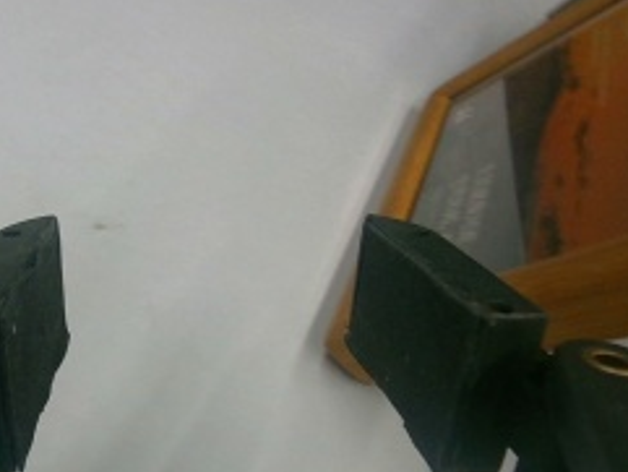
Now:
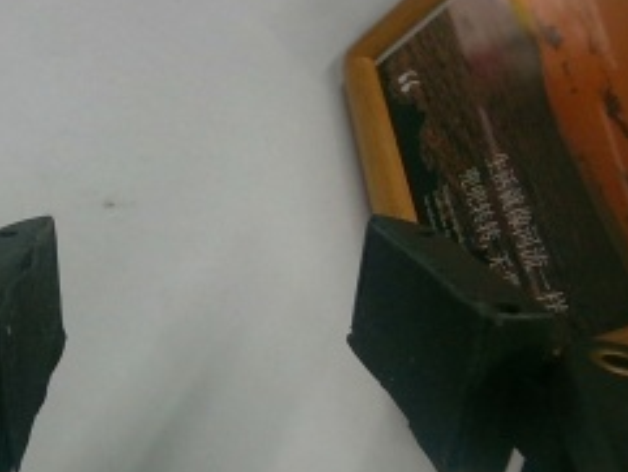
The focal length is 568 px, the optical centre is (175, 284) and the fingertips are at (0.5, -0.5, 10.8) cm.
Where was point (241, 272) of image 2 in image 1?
[225, 289]
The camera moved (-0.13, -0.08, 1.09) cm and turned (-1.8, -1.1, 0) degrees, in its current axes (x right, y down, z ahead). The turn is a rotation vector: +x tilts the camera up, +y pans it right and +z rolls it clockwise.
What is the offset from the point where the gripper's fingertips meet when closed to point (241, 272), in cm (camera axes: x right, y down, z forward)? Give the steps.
Match in image 1: (225, 289)
Lens distortion: small
With the camera's turn undone = (225, 289) rotated by (1.8, 1.1, 0) degrees = (236, 271)
Shift in x = 236 − 241 = -5 px, too small to triangulate
Depth by eye ≈ 19.3 cm
Right of the camera = (x − centre x) × depth / focal length = (241 − 175) × 19.3 / 568 = 2.2 cm
Down from the camera = (y − centre y) × depth / focal length = (272 − 284) × 19.3 / 568 = -0.4 cm
From the fingertips = (right, down, depth) − fingertips = (2.2, -0.4, 19.3) − (0.5, -0.5, 10.8) = (1.7, 0.1, 8.5) cm
Between the fingers? no
